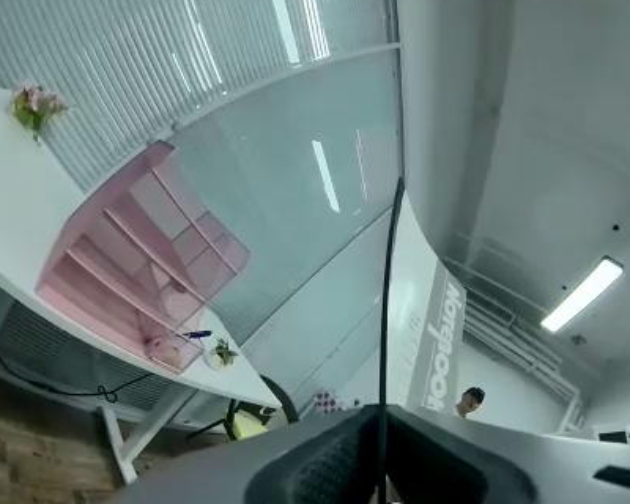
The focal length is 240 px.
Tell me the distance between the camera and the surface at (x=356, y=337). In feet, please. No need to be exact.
8 feet
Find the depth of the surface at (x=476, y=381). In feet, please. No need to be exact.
8 feet
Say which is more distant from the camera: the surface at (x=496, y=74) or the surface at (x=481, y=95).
The surface at (x=481, y=95)
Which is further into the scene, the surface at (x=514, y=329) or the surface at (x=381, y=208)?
The surface at (x=514, y=329)
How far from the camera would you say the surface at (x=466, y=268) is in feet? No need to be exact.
10 feet
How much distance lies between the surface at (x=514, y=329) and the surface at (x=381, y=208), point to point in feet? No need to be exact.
9 feet
